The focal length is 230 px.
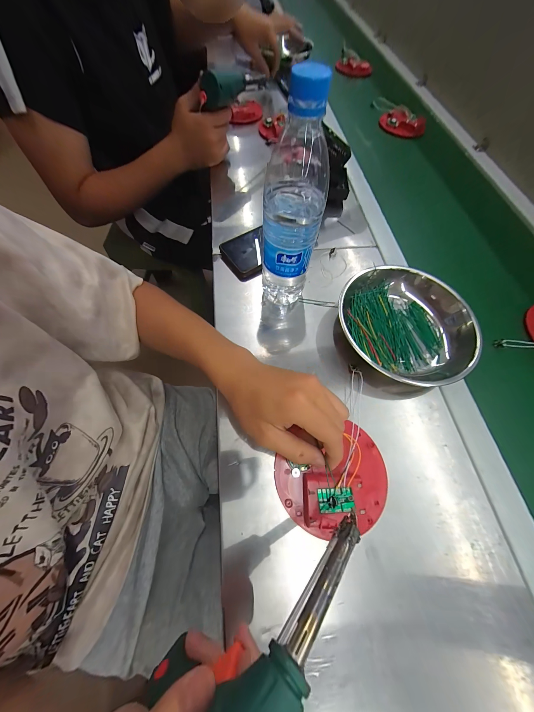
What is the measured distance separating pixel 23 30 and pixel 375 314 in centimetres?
81.4

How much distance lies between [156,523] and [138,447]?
0.108 m

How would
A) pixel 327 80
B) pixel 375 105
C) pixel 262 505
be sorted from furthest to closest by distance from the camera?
pixel 375 105 > pixel 262 505 > pixel 327 80

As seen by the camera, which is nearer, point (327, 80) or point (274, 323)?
point (327, 80)

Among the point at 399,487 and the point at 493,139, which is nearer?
the point at 399,487

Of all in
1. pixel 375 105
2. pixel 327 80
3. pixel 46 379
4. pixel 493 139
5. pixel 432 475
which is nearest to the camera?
pixel 327 80

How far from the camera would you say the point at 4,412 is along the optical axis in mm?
181

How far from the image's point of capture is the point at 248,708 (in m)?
0.111

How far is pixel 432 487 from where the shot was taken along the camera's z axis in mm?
257

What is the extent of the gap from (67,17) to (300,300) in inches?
23.60

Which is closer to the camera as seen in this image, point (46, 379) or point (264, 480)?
point (46, 379)

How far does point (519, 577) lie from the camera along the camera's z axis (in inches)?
8.97

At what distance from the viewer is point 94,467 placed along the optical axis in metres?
0.273

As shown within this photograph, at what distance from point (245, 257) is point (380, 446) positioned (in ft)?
1.110

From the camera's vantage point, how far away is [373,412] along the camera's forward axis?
29.3 centimetres

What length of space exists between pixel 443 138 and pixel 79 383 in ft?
3.229

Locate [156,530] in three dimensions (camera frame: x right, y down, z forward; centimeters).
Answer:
(-15.1, 23.8, 30.8)

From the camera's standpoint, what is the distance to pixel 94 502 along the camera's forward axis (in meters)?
0.273

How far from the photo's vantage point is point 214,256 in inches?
15.21

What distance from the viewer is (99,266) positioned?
0.264 meters

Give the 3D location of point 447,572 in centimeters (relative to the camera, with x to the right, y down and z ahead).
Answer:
(18.2, 21.8, 22.7)

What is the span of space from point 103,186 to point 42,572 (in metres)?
0.699

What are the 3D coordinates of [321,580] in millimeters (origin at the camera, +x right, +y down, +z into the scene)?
(37, 153, 153)
